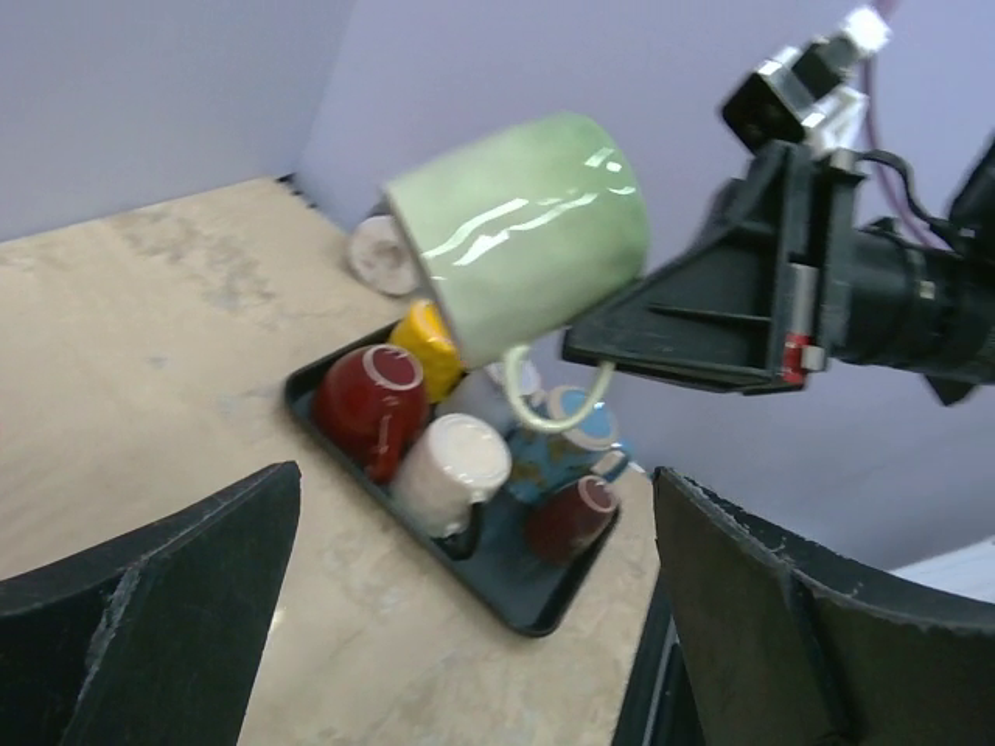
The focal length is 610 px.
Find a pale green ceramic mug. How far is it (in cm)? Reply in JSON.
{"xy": [523, 224], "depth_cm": 22.0}
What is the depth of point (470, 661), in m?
0.504
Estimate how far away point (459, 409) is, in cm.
65.5
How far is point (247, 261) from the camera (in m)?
0.687
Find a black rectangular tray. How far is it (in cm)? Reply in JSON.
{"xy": [526, 591], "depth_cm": 57.9}
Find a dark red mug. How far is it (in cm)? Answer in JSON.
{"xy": [370, 400], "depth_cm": 55.3}
